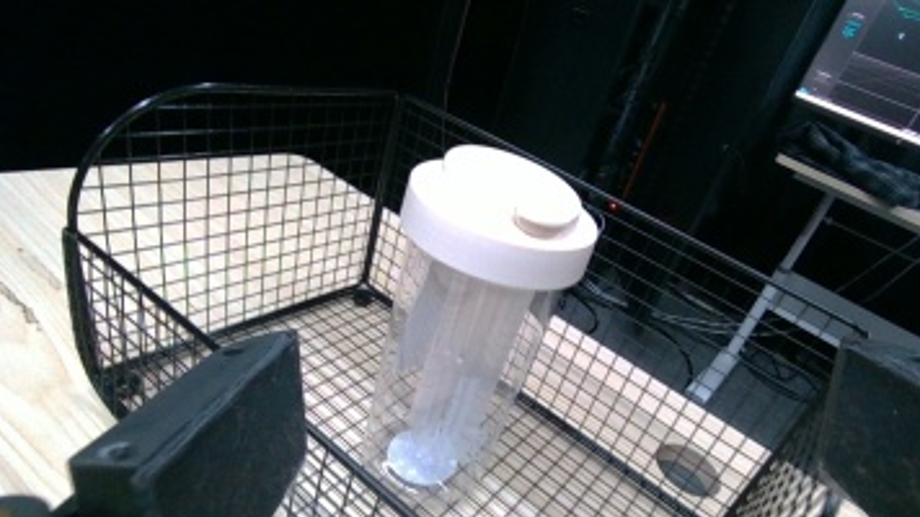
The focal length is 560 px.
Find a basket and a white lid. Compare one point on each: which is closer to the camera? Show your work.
Basket: pixel (649, 507), depth: about 36.1 cm
White lid: pixel (492, 215), depth: about 21.7 cm
Depths: 21.7 < 36.1
Answer: white lid
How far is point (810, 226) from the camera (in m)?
1.730
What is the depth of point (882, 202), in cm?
128.1
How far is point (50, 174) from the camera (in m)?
0.475
